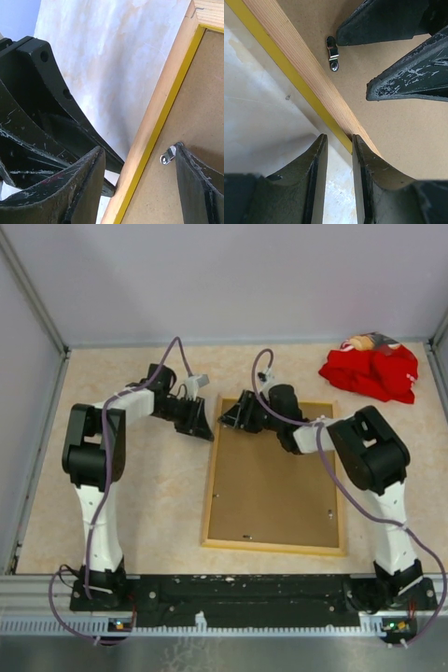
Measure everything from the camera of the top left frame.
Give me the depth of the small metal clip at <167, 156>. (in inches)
6.2
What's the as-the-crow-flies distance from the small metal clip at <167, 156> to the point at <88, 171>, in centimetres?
6.9
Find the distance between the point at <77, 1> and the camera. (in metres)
0.358
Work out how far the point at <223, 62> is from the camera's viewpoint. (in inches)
5.1
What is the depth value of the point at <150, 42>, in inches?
8.0
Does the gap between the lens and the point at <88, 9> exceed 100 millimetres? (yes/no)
yes
